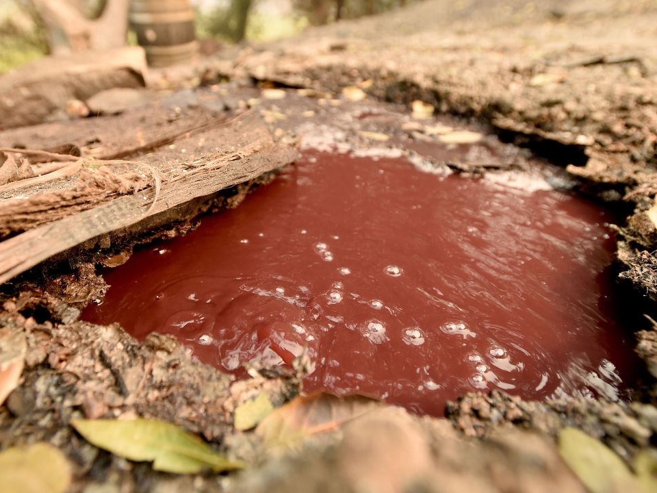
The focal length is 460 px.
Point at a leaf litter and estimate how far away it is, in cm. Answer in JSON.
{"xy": [155, 445], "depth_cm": 21.9}
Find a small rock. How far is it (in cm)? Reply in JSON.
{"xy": [117, 100], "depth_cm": 66.7}
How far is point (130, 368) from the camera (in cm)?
25.9
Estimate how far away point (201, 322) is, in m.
0.297
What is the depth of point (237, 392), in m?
0.252
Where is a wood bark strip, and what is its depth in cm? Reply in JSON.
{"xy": [109, 219], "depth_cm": 29.3}
